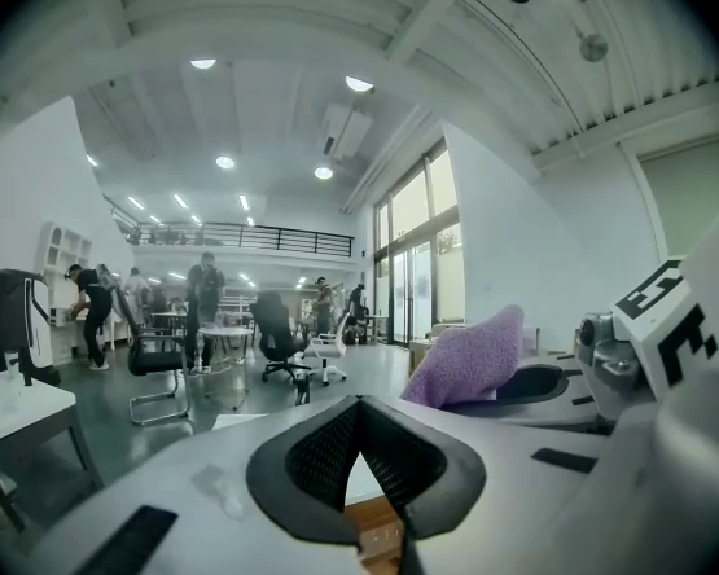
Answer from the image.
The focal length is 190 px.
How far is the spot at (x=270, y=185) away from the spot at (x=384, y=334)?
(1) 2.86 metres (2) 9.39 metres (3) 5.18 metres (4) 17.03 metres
3
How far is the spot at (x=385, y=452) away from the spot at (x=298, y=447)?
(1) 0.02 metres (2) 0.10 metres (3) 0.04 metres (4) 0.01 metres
3
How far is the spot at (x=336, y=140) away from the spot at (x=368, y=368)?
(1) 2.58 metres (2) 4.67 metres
2
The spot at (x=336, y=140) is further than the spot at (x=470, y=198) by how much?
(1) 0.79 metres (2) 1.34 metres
2
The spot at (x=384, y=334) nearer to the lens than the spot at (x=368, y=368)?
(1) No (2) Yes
1
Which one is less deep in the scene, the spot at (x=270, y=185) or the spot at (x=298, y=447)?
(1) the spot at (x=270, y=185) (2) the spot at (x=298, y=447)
2
